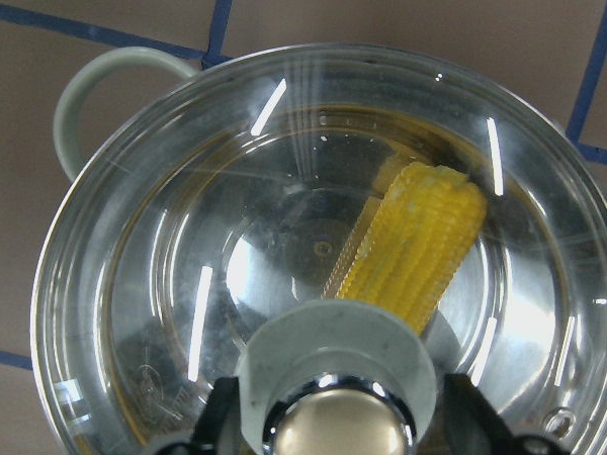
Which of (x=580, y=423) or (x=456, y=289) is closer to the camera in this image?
(x=580, y=423)

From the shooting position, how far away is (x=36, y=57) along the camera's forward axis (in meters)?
0.304

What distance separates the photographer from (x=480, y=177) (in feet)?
0.711

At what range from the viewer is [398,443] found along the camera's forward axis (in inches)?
5.40

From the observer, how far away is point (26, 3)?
0.979ft

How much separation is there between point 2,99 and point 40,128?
0.031 m

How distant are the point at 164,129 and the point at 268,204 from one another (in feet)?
0.284

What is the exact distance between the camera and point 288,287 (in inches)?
11.21

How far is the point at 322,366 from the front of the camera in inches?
5.71

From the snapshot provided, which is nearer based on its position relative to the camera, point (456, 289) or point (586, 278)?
point (586, 278)

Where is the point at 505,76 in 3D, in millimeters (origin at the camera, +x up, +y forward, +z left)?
(97, 301, -130)

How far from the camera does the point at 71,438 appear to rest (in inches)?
7.87

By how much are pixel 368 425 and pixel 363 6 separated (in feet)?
0.834

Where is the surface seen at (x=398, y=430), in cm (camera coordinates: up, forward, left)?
(-5.9, 13.7, -2.8)

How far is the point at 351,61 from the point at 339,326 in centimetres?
10.1

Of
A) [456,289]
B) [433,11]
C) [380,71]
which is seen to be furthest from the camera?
[433,11]

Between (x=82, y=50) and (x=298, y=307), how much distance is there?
0.805 ft

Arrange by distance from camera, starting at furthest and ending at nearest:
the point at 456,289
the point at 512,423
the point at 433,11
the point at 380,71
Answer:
1. the point at 433,11
2. the point at 456,289
3. the point at 512,423
4. the point at 380,71

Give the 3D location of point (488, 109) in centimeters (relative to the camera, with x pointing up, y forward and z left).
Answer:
(4.8, 18.9, -7.4)

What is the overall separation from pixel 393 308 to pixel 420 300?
14 mm

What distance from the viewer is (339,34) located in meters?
0.299

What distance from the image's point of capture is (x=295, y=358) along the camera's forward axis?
154mm

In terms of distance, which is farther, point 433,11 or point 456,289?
point 433,11
